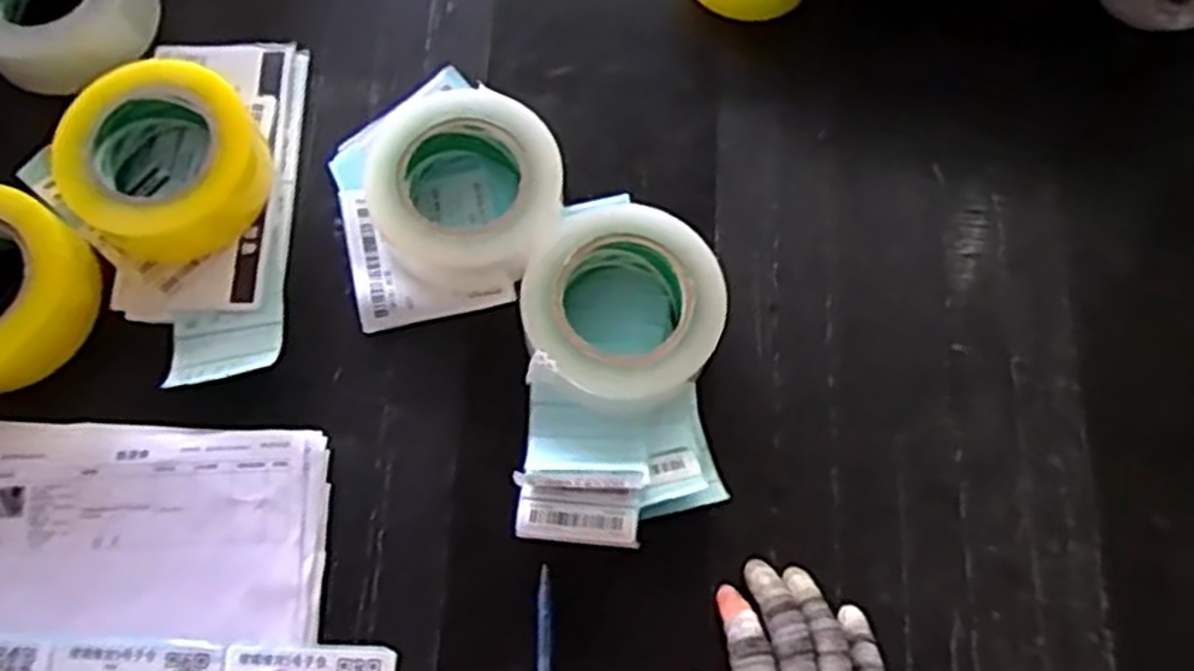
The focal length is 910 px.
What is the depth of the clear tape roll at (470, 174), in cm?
59.4
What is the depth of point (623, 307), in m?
0.545
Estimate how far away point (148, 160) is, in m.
0.568
